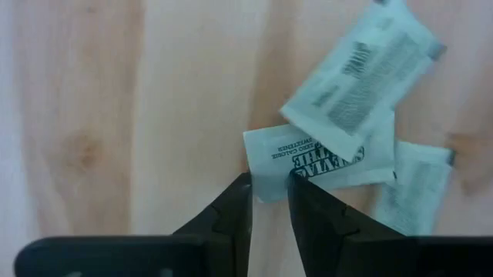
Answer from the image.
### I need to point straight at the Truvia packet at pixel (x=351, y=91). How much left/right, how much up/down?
30 mm right, 40 mm up.

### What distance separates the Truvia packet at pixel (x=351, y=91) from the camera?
Approximately 97 mm.

